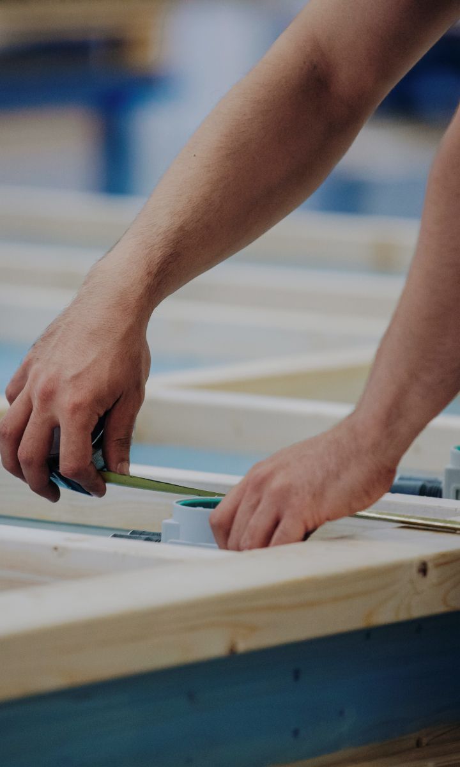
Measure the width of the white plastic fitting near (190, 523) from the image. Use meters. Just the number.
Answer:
0.07
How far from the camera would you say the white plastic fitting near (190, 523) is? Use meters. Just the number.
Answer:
1.51
